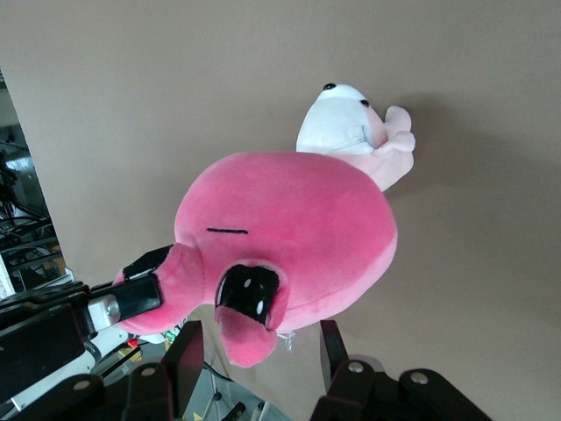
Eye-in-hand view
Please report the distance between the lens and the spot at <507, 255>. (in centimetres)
I'd say 44.8 cm.
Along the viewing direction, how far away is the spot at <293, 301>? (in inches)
That's 8.7 in.
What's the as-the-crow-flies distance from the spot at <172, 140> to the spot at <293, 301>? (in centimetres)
They're about 63.2 cm apart.
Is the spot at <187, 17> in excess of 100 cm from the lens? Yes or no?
No
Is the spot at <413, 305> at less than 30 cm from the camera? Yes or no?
No
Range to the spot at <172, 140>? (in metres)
It's about 0.758 m away.
